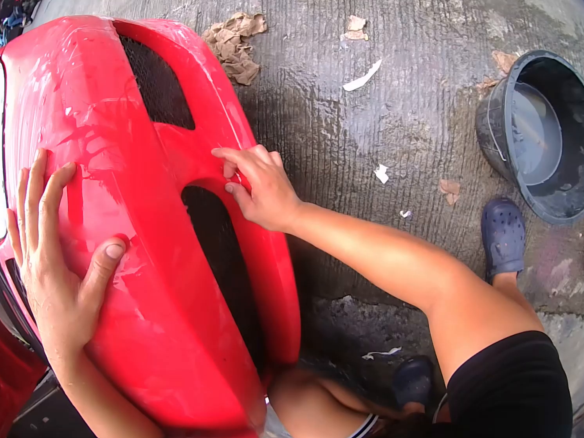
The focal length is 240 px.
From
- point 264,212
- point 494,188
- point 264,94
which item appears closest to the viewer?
point 264,212

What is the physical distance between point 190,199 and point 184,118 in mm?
141

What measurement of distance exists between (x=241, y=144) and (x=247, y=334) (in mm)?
388

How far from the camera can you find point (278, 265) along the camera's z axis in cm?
43.0

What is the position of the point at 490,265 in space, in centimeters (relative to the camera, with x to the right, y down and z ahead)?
(48.0, 10.7, 42.9)

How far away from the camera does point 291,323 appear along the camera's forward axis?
47.7 centimetres

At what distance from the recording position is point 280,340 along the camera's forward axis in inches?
19.30

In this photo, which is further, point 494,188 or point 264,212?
point 494,188

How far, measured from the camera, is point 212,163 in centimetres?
36.3

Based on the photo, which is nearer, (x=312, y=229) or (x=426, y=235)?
(x=312, y=229)

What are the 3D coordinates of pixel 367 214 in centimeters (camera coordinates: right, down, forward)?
(18.3, -1.1, 56.5)

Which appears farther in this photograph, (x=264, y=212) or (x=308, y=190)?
(x=308, y=190)

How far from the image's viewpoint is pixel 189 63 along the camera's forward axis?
32.9 centimetres

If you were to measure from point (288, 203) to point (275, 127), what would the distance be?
31.4cm

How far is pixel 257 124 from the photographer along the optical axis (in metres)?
0.587

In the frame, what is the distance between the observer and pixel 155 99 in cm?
28.3

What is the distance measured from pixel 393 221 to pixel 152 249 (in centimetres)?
51.0

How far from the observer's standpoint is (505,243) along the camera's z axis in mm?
382

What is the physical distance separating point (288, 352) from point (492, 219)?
56.0 cm

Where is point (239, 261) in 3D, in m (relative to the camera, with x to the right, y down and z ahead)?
(-0.098, 0.079, 0.436)

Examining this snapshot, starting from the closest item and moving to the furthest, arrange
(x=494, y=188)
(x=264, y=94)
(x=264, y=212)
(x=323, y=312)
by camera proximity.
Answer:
(x=264, y=212)
(x=494, y=188)
(x=264, y=94)
(x=323, y=312)

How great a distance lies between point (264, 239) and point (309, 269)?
0.293 meters

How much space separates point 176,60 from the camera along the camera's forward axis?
32.7 cm
